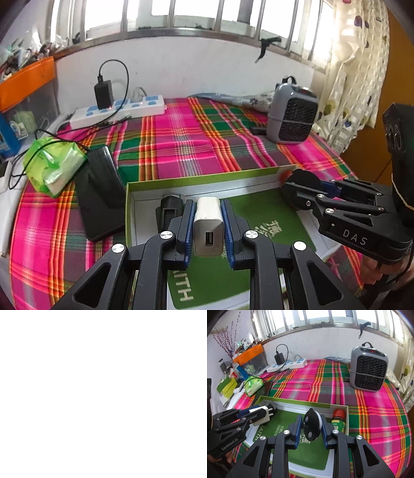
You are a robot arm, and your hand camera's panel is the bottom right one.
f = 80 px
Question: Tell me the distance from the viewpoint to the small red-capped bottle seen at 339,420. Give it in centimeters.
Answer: 13.8 cm

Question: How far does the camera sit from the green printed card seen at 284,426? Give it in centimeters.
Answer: 17.4 cm

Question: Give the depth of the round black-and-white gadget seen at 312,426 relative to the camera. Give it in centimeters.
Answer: 10.1 cm

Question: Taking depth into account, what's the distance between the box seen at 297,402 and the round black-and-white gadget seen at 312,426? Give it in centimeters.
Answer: 9.0 cm

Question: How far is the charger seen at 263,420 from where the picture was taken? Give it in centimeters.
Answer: 13.7 cm

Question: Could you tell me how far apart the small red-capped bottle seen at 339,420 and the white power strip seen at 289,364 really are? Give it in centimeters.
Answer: 37.2 cm

